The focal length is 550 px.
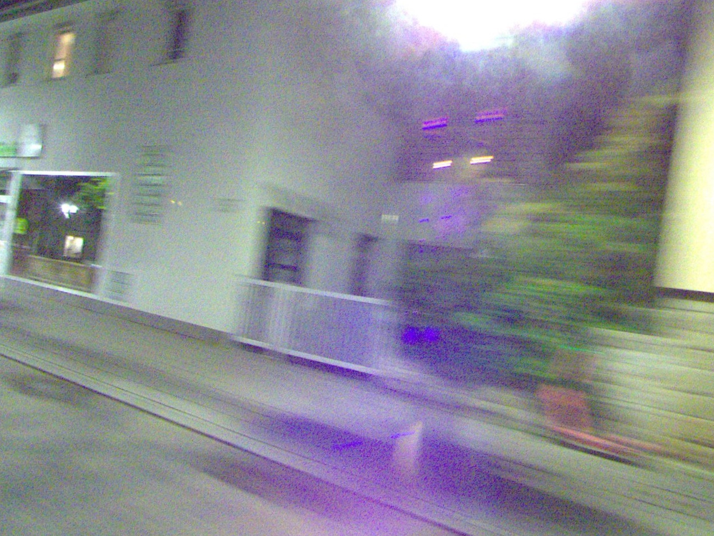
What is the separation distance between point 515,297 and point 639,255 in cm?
191

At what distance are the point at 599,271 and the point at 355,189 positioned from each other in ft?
21.6

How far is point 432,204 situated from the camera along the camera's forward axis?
13096 mm

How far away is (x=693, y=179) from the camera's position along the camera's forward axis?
18.5ft

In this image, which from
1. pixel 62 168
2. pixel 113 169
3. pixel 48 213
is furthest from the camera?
pixel 48 213

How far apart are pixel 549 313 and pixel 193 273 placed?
6.89 m

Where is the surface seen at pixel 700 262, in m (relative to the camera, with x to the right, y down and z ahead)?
(3.68, -0.06, 5.56)

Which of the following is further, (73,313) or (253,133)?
(73,313)

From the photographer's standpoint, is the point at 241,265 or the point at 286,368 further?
the point at 241,265

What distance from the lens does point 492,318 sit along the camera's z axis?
700cm

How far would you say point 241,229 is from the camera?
10.2 meters

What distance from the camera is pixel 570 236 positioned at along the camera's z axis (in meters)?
6.82

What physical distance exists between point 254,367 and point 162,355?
135 cm

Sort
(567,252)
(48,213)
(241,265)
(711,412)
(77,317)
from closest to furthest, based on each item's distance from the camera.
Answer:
(711,412)
(567,252)
(241,265)
(77,317)
(48,213)

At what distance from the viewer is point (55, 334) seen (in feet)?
30.6

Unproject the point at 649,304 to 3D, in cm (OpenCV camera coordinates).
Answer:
(354, 42, 631)

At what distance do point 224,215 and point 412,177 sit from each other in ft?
16.0

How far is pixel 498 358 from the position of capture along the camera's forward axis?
6.81m

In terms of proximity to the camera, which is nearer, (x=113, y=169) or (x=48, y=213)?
(x=113, y=169)

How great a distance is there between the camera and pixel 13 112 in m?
16.1

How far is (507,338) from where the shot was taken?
6824 millimetres

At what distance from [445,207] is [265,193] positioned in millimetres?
4442

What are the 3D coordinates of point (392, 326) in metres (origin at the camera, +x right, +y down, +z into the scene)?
(0.53, 0.82, 7.97)
